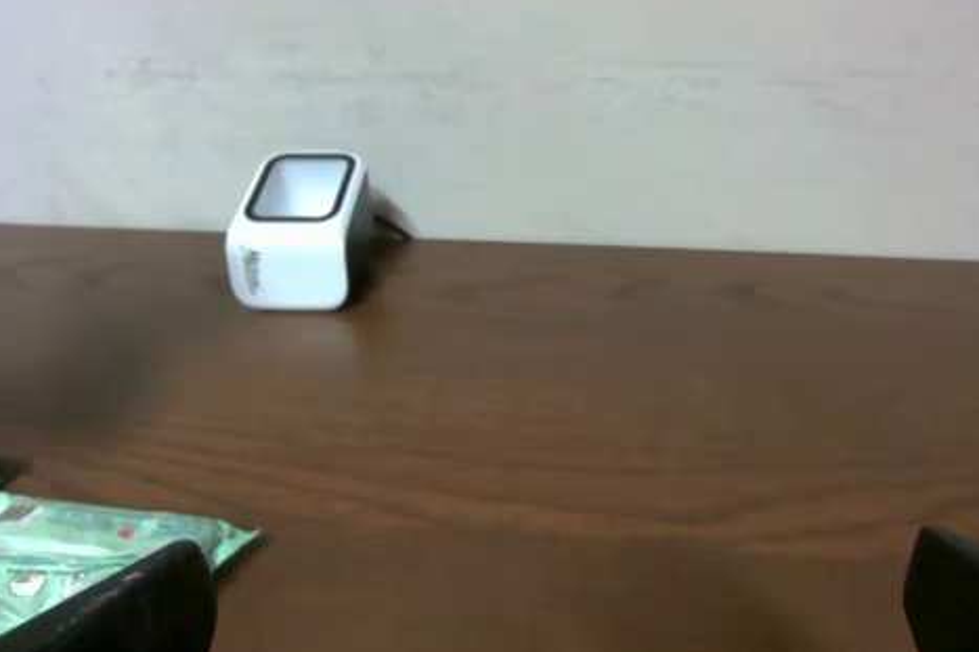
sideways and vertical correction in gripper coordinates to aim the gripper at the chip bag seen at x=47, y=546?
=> left 205 mm, then down 115 mm
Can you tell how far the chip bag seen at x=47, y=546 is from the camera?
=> approximately 274 mm
